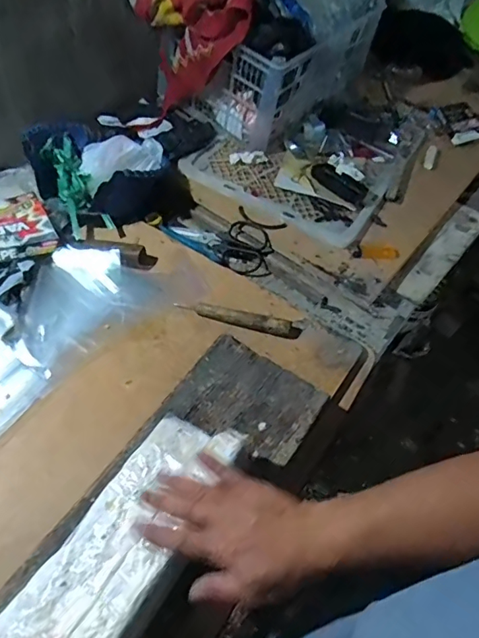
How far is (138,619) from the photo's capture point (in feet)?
1.37

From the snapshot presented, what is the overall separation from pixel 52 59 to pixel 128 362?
53.0 centimetres

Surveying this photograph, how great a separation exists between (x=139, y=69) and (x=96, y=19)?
0.457ft

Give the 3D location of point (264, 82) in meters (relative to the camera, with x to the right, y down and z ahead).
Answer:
(0.044, -0.412, 0.847)

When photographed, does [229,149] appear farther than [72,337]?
Yes

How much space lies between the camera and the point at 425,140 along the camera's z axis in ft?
3.58

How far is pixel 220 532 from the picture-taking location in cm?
44.3

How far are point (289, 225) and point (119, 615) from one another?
24.73 inches

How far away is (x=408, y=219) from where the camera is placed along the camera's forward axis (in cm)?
92.3

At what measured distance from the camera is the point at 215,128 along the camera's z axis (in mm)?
982

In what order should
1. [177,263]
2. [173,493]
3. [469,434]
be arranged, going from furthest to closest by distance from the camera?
[469,434] → [177,263] → [173,493]

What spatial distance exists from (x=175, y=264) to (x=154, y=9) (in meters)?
0.43

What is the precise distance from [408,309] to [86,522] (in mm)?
586

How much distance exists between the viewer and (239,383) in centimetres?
63.4

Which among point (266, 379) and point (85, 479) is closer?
point (85, 479)

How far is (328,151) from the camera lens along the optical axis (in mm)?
970

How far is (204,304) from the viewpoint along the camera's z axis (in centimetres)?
73.6

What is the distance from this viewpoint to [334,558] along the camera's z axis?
16.58 inches

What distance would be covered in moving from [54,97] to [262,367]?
1.988ft

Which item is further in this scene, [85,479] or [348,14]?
[348,14]

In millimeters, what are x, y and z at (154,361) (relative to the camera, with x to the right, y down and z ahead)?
(-119, 60, 682)

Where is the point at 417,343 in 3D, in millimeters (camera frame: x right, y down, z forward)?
(638, 88, 1743)

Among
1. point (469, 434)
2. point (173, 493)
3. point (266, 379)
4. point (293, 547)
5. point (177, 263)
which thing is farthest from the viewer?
point (469, 434)
